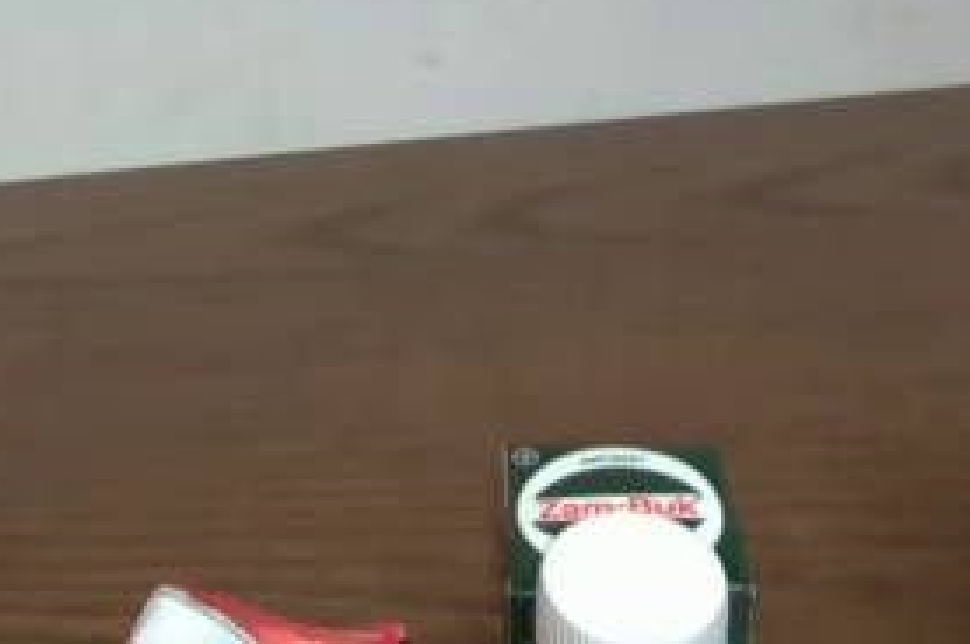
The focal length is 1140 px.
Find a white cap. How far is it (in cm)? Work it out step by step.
Pixel: (632, 607)
Opposite edges: (537, 621), (726, 621)
Size in the image = 726 − 537 = 189 px
True size ≈ 2.9 cm
Distance from the camera = focal length × true size ÷ size in the image = 1140 × 2.9 ÷ 189 = 17.5 cm
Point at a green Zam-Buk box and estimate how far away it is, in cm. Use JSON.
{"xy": [569, 484], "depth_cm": 32.8}
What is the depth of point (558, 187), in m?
0.547
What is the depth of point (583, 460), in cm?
33.7
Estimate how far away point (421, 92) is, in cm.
59.7
